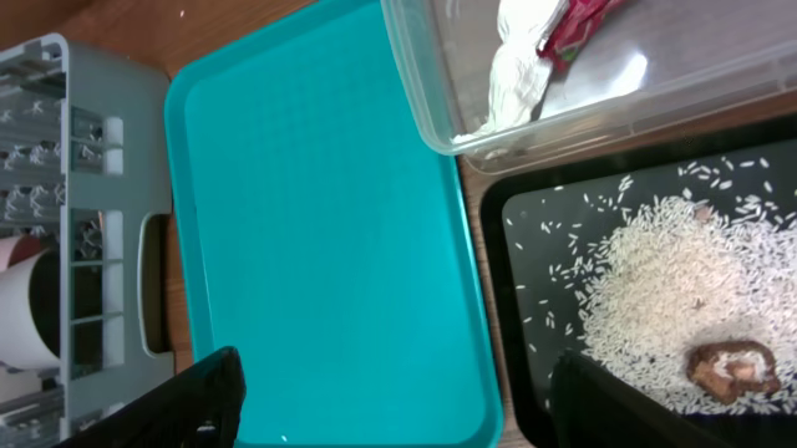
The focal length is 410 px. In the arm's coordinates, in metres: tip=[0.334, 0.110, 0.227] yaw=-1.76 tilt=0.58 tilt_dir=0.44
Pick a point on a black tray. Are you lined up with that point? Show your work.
Black tray: pixel (765, 138)
Going straight down, the gripper lands at: (504, 276)
Error right in the image ≈ 0.159 m
Error up in the image ≈ 0.093 m
Image right, in the arm's axes = (cos(yaw), sin(yaw)) = (cos(-1.76), sin(-1.76)) = (-0.188, -0.982)
Image up, in the arm's axes = (-sin(yaw), cos(yaw)) = (0.982, -0.188)
Move = error right · image right + error up · image up = 0.159 · (-0.188, -0.982) + 0.093 · (0.982, -0.188) = (0.061, -0.174) m
Target = tip + move = (0.334, 0.110) + (0.061, -0.174) = (0.395, -0.064) m
Distance to move = √(0.061² + (-0.174)²) = 0.184 m
Lined up (within 0.02 m)? 0.184 ≥ 0.02, so no
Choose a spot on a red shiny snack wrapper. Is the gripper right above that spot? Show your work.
Red shiny snack wrapper: pixel (579, 30)
Going straight down, the gripper lands at: (504, 276)
Error right in the image ≈ 0.053 m
Error up in the image ≈ 0.169 m
Image right, in the arm's axes = (cos(yaw), sin(yaw)) = (cos(-1.76), sin(-1.76)) = (-0.188, -0.982)
Image up, in the arm's axes = (-sin(yaw), cos(yaw)) = (0.982, -0.188)
Move = error right · image right + error up · image up = 0.053 · (-0.188, -0.982) + 0.169 · (0.982, -0.188) = (0.156, -0.084) m
Target = tip + move = (0.334, 0.110) + (0.156, -0.084) = (0.490, 0.026) m
Distance to move = √(0.156² + (-0.084)²) = 0.177 m
Lined up (within 0.02 m)? 0.177 ≥ 0.02, so no
